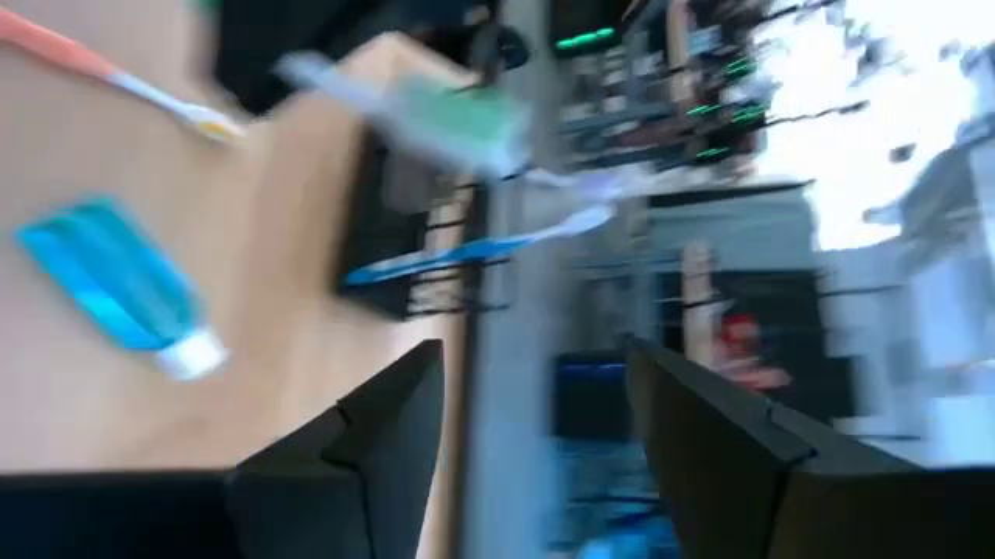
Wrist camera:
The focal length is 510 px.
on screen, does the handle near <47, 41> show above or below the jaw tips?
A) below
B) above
B)
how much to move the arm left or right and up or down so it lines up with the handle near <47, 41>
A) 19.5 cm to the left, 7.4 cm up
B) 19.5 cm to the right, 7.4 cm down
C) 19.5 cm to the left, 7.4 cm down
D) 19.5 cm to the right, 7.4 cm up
A)
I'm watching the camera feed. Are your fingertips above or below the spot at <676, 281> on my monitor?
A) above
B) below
B)
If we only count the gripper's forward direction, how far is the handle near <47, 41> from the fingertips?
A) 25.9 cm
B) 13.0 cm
B)
